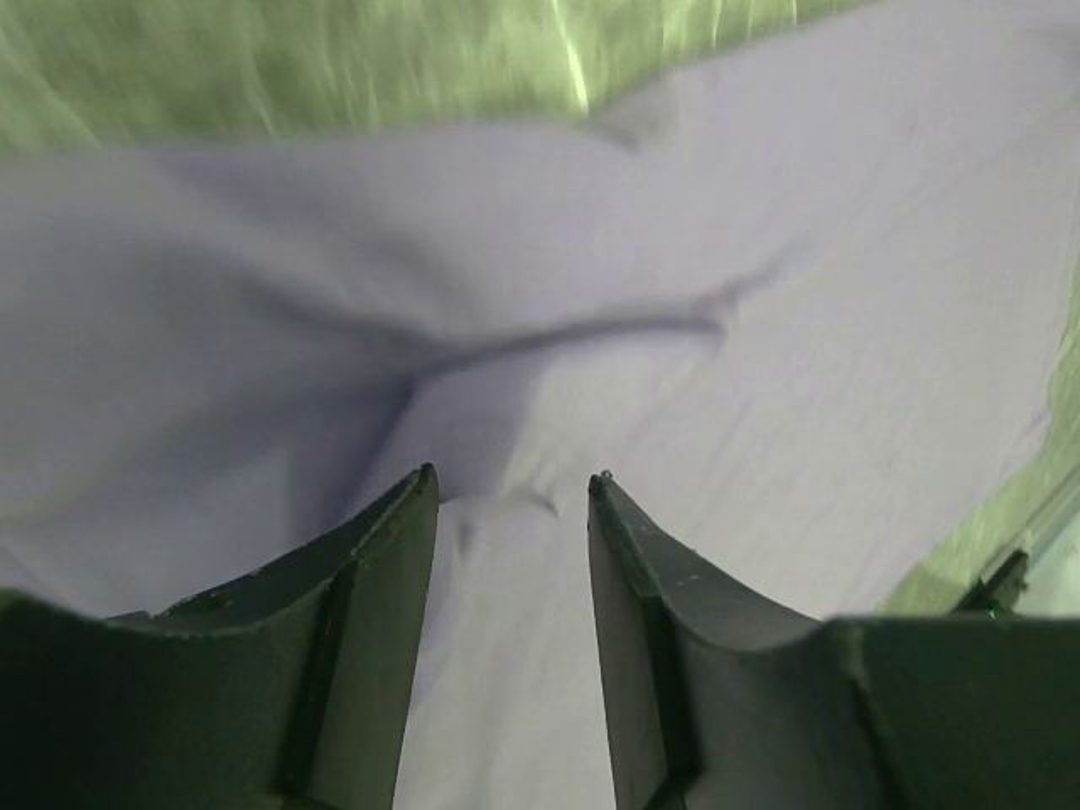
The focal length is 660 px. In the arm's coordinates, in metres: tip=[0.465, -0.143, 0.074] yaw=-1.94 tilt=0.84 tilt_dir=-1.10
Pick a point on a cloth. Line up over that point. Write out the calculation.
Cloth: at (766, 294)
Spot straight below the gripper: (400, 422)
Error right in the picture ≈ 0.171 m
Error up in the picture ≈ 0.026 m
Picture right, in the arm's axes = (cos(yaw), sin(yaw)) = (cos(-1.94), sin(-1.94)) = (-0.361, -0.933)
Picture up, in the arm's axes = (-sin(yaw), cos(yaw)) = (0.933, -0.361)
Move = error right × picture right + error up × picture up = 0.171 × (-0.361, -0.933) + 0.026 × (0.933, -0.361) = (-0.037, -0.169) m
New position = tip + move = (0.465, -0.143) + (-0.037, -0.169) = (0.428, -0.312) m
Length of the move = √((-0.037)² + (-0.169)²) = 0.173 m
Lined up before the move (within 0.02 m)? 0.173 ≥ 0.02, so no
